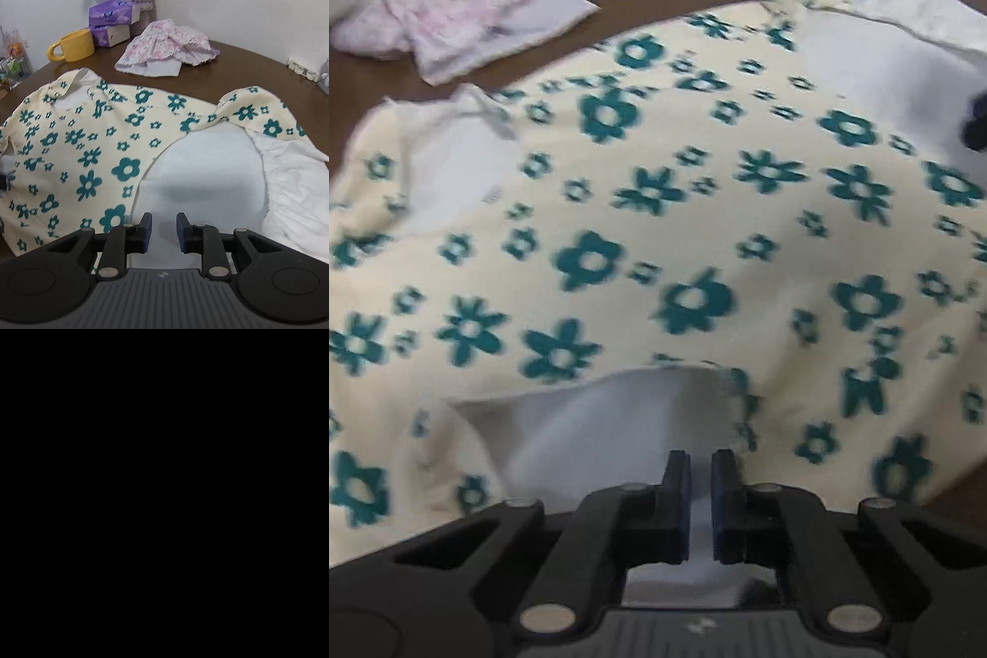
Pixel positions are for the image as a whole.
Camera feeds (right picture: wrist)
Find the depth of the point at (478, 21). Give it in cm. 32.5 centimetres
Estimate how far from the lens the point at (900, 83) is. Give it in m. 0.276 metres
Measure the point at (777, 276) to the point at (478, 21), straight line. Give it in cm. 30.4 centimetres
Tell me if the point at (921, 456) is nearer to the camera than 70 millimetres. no
